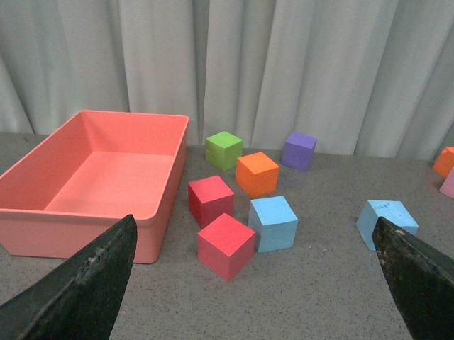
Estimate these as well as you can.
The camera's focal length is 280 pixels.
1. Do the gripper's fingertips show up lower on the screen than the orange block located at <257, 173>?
yes
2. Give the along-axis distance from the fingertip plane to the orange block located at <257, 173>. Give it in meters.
0.382m
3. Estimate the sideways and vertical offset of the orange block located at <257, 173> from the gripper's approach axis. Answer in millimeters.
right: 49mm, then down: 197mm
